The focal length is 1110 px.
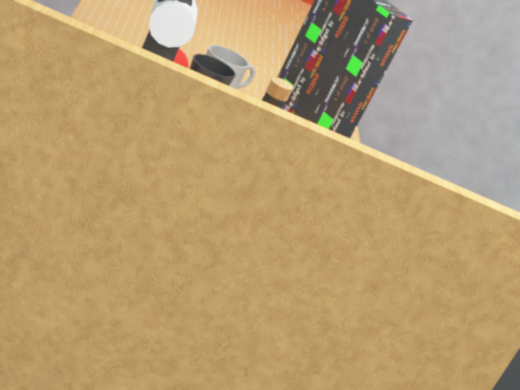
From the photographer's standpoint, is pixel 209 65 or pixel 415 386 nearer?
pixel 415 386

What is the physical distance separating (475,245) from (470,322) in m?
0.095

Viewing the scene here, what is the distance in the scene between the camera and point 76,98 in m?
1.112

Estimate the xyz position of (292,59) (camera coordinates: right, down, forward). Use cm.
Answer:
(6.5, -26.6, 218.2)

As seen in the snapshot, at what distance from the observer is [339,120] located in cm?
209.9

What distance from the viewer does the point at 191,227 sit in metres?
1.173

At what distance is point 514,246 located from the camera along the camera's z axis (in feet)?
3.855

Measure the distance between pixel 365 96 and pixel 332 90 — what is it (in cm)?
6.3

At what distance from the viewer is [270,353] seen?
1.239 meters

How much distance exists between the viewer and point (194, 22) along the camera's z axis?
1.856m

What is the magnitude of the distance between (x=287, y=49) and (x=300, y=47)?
0.443 metres

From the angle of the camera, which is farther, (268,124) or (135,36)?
(135,36)

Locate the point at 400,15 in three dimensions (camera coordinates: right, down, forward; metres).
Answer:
(0.259, -0.329, 2.032)

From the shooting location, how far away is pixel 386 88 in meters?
4.126

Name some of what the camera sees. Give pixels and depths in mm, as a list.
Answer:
- box [341, 60]: 2095 mm

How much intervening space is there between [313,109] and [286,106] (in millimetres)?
71

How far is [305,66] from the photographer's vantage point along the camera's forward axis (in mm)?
2158

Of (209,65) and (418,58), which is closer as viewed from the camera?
(209,65)
